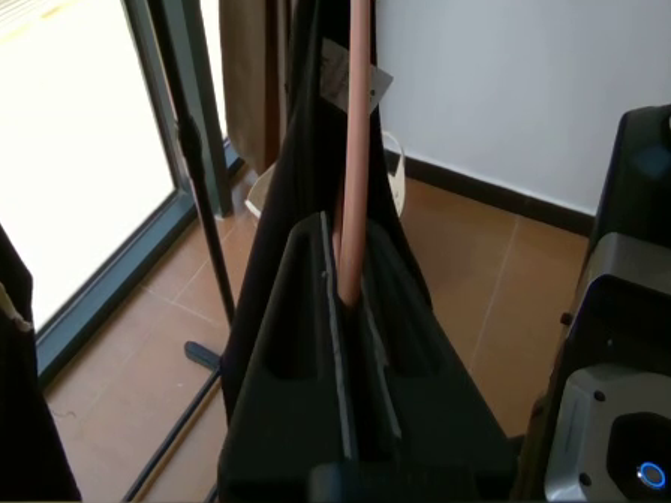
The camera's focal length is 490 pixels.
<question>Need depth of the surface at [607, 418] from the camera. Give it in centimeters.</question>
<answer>36 cm</answer>
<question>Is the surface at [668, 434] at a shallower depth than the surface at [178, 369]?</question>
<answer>yes</answer>
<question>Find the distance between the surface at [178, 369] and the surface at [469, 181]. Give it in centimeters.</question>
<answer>103 cm</answer>
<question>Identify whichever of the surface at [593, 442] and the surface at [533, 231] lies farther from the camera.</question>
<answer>the surface at [533, 231]</answer>
